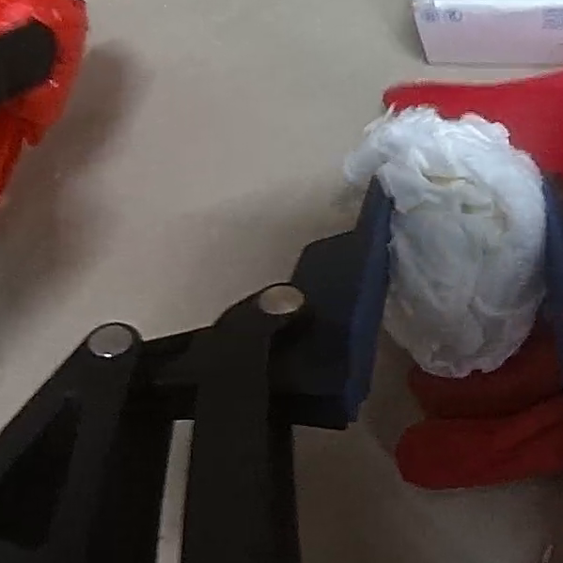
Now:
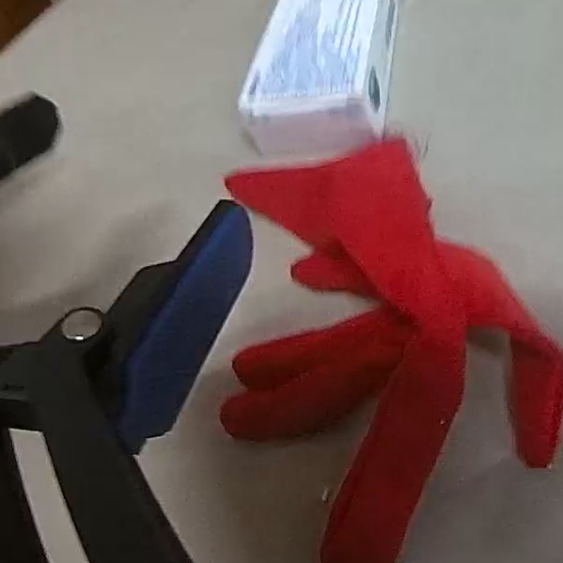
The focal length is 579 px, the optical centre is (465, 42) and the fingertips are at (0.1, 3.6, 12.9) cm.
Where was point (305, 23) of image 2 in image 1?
out of view
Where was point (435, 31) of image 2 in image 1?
out of view
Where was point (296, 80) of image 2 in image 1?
out of view
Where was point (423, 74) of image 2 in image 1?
out of view
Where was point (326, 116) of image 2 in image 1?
[541, 19]
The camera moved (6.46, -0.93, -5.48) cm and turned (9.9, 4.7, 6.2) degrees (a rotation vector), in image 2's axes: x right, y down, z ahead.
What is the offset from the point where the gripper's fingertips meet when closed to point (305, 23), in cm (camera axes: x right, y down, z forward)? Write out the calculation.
Same point in image 1: out of view, so can't triangulate
Depth ≈ 26.1 cm
Right of the camera ≈ -7.4 cm
Down from the camera ≈ -0.9 cm
Offset = (right, down, depth) - fingertips = (-7.4, -0.9, 26.1) - (0.1, 3.6, 12.9) = (-7.5, -4.5, 13.2) cm
If I closed now, would that point be between the fingertips? no
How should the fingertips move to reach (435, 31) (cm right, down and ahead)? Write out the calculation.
Same point in image 1: out of view, so can't triangulate
Depth ≈ 29.5 cm
Right of the camera = (x - centre x) * depth / focal length = (435 - 465) * 29.5 / 579 = -1.5 cm
Down from the camera = (y - centre y) * depth / focal length = (31 - 42) * 29.5 / 579 = -0.6 cm
Offset = (right, down, depth) - fingertips = (-1.5, -0.6, 29.5) - (0.1, 3.6, 12.9) = (-1.6, -4.2, 16.6) cm
If I closed now, would that point be between the fingertips? no
